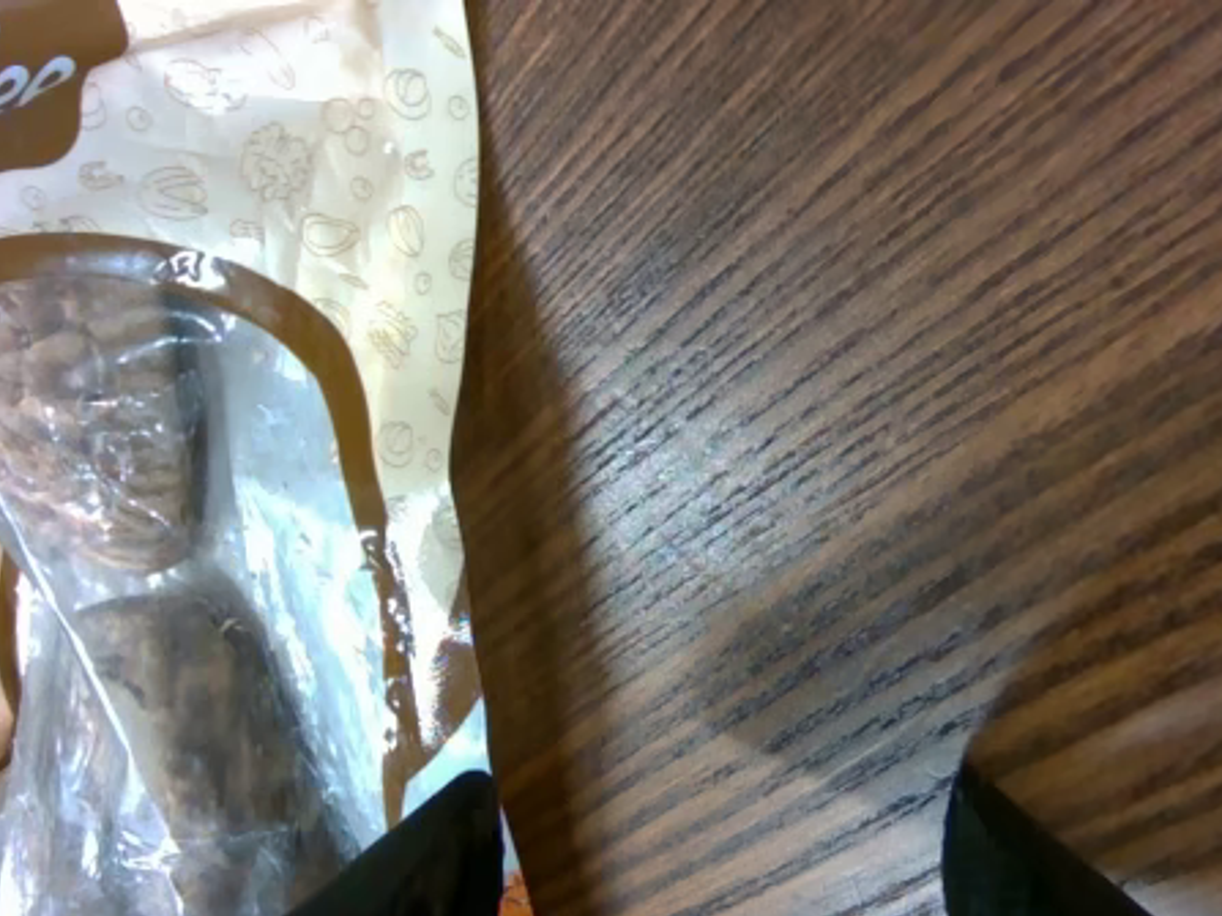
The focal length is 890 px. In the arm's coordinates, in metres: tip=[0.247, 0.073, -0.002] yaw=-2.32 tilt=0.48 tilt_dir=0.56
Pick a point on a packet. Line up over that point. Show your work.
Packet: at (170, 176)
Where the gripper would land: (771, 752)
Gap right in the picture: about -0.069 m
Gap up in the picture: about 0.065 m
Picture right, in the arm's axes = (cos(yaw), sin(yaw)) = (cos(-2.32), sin(-2.32)) = (-0.681, -0.732)
Picture up, in the arm's axes = (-sin(yaw), cos(yaw)) = (0.732, -0.681)
Move = gap right * picture right + gap up * picture up = -0.069 * (-0.681, -0.732) + 0.065 * (0.732, -0.681) = (0.095, 0.006) m
Goal = tip + move = (0.247, 0.073) + (0.095, 0.006) = (0.342, 0.079) m
Length of the move = sqrt(0.095^2 + 0.006^2) = 0.095 m
Lined up before moving (within 0.02 m)? 0.095 >= 0.02, so no
